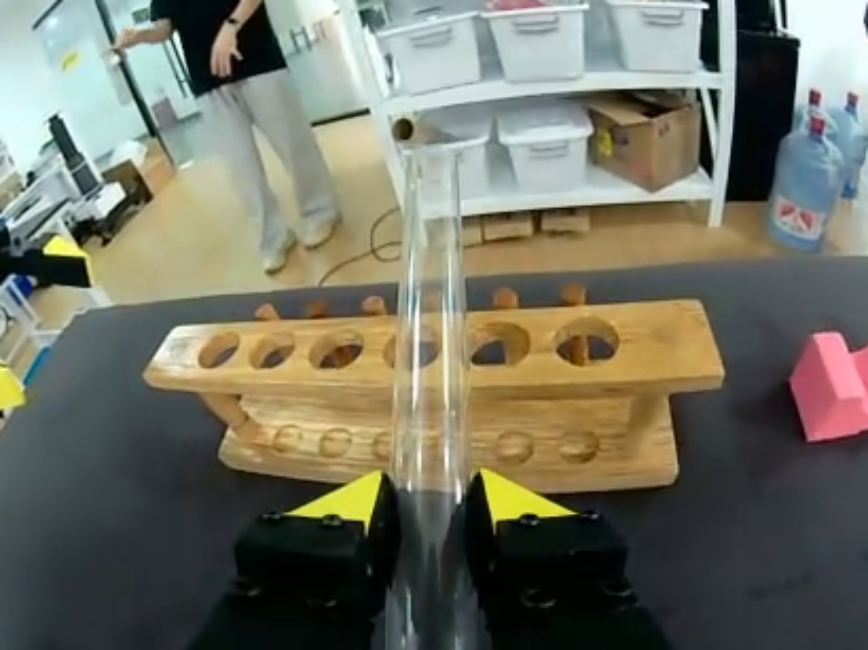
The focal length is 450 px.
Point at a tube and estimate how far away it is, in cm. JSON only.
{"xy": [432, 602], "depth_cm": 8.9}
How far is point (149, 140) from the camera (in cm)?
333.8
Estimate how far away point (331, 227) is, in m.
1.89
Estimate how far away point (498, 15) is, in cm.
101.4
